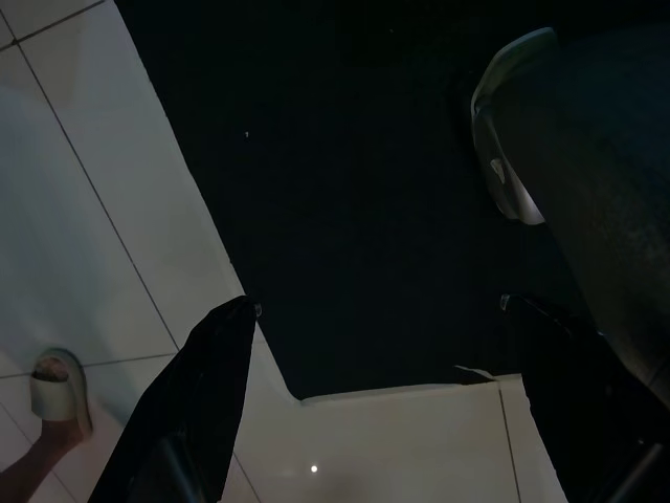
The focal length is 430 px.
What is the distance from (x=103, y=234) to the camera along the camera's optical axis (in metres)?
0.766

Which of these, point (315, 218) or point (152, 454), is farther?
point (315, 218)

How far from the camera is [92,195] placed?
0.733 metres

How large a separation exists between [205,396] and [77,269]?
0.876 metres

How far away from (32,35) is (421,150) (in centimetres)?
59.7

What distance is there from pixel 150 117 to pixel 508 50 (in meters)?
0.579

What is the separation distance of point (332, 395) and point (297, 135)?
47.5cm

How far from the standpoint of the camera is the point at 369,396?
775 millimetres

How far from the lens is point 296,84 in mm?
572

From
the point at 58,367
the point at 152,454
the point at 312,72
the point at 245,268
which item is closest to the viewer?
the point at 152,454

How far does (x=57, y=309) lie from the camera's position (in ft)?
2.808

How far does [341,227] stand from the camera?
25.04 inches

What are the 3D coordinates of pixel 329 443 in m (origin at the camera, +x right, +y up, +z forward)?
(-0.017, -0.378, 0.838)

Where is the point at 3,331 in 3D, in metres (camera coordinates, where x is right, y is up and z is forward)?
(-0.714, -0.169, 0.902)

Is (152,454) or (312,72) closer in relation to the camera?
(152,454)

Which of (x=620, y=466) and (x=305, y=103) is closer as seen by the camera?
(x=620, y=466)

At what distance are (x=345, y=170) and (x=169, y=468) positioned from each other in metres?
0.555

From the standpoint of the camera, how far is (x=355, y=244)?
643mm

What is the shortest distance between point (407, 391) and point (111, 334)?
0.596 metres

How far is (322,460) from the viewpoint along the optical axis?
0.857m

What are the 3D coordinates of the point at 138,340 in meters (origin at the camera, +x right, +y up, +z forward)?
(-0.398, -0.176, 0.847)

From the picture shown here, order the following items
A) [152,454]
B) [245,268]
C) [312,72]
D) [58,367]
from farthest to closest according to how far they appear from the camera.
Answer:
[58,367] > [245,268] > [312,72] > [152,454]

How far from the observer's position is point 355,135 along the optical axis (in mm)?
577
